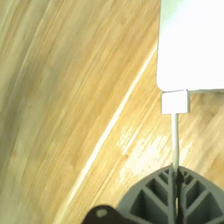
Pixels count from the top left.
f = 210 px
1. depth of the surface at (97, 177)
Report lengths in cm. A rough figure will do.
Along the camera's viewing axis, the surface at (97, 177) is 20 cm out.
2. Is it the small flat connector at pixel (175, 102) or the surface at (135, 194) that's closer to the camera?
The nearer to the camera, of the small flat connector at pixel (175, 102) and the surface at (135, 194), is the surface at (135, 194).
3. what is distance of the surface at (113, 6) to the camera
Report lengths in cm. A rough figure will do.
The camera sees the surface at (113, 6) at a depth of 21 cm.
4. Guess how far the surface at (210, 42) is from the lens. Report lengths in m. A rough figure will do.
From the lens, the surface at (210, 42) is about 0.12 m away.
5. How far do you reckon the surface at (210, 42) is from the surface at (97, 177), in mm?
Measured point to point, the surface at (210, 42) and the surface at (97, 177) are 152 mm apart.
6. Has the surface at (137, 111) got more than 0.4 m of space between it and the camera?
no
